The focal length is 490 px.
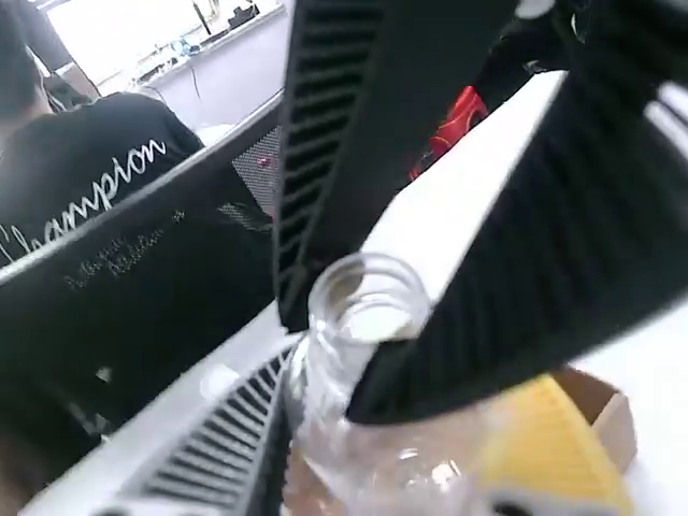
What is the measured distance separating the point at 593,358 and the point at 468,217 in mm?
189

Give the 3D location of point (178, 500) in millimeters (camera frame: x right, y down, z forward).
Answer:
(-24, 37, 74)

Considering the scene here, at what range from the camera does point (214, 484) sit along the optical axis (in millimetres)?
78

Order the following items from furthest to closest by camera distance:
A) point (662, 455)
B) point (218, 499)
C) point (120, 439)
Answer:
point (120, 439), point (662, 455), point (218, 499)

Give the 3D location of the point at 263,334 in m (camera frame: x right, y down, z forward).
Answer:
(-0.066, 0.073, 0.440)

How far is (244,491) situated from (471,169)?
1.643 feet

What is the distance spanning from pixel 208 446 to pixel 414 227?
41.7cm

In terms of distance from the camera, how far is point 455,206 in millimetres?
489

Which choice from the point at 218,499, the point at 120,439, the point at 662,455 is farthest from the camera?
the point at 120,439

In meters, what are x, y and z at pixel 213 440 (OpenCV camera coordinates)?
(-0.022, 0.033, 0.086)

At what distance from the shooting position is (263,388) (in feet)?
0.33

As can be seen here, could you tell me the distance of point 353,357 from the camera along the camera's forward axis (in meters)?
0.09

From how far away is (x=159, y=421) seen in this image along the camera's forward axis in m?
0.40

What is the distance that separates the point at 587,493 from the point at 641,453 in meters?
0.24

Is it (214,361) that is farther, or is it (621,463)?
(214,361)

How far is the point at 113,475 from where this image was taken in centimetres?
37.1

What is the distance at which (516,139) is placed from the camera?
21.86 inches

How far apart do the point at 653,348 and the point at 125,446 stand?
388 millimetres

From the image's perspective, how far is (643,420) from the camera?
0.28m

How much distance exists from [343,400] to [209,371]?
36.0 centimetres

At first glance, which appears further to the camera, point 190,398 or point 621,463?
point 190,398

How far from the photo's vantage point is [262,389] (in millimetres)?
102

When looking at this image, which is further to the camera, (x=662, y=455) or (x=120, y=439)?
(x=120, y=439)
